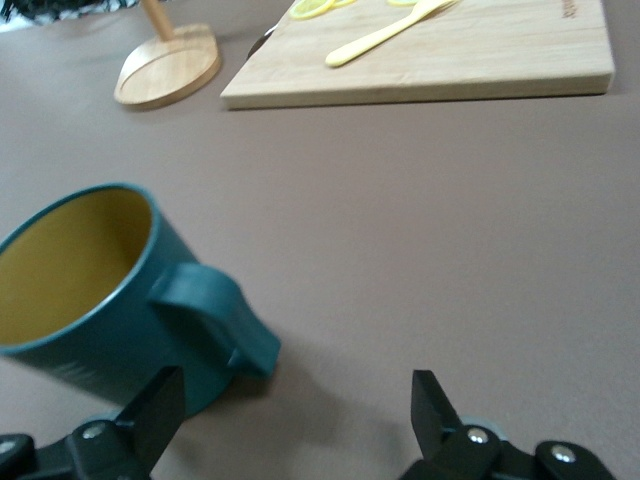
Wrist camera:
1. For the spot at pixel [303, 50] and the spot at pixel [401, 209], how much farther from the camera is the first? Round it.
15 cm
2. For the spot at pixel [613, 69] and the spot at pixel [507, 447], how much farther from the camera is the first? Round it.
16 cm
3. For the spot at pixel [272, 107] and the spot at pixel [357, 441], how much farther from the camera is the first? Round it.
20 cm
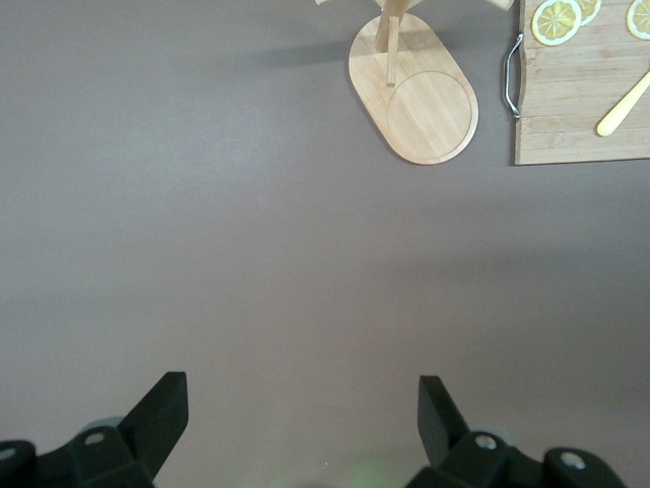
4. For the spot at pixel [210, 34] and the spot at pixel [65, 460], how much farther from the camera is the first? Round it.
45 cm
